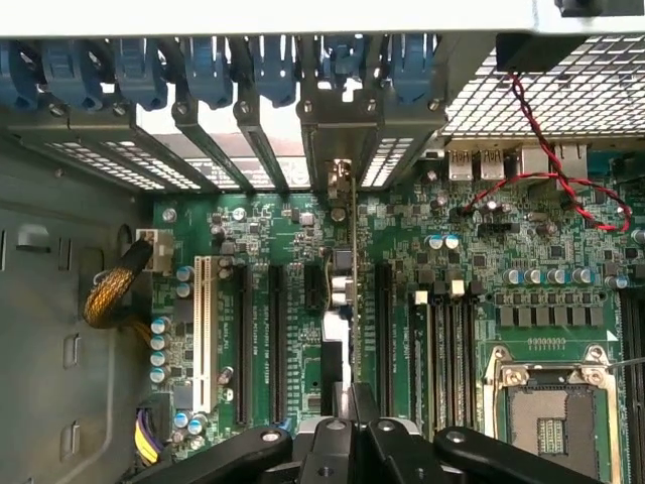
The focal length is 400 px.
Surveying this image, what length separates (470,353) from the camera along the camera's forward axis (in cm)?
22.8

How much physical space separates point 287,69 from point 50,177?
0.112 meters

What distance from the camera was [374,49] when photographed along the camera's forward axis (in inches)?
4.68

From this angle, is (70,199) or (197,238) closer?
(70,199)

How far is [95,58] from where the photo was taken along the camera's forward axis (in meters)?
0.120

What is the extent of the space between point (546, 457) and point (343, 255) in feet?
0.566

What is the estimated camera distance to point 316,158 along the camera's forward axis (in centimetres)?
16.7

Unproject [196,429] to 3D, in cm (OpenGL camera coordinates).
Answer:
(-7.1, -10.3, -22.2)

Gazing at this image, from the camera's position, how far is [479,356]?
0.229 meters

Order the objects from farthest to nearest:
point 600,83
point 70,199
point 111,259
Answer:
point 111,259, point 70,199, point 600,83

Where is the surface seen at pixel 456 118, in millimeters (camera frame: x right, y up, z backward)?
(60, 57, -177)

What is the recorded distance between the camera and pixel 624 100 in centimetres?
15.8

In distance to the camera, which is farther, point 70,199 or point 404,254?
point 404,254

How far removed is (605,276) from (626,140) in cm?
7.8

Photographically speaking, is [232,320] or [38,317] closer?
[38,317]

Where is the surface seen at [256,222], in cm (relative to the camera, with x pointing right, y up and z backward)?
(-3.9, 1.4, -23.6)

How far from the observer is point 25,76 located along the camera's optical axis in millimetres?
119

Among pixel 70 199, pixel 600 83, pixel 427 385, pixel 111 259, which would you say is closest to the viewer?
pixel 600 83

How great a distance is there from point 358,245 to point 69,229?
0.480 feet

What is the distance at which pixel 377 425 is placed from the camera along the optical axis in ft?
0.338

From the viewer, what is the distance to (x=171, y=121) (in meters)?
0.132

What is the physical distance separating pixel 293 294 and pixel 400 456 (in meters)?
0.154

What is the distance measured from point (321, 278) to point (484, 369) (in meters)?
0.108
